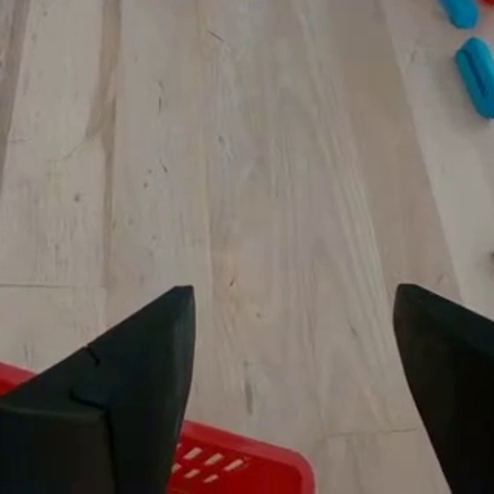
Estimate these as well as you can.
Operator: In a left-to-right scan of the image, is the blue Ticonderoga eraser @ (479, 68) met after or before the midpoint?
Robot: after
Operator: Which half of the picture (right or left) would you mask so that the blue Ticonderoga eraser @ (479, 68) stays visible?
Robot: left
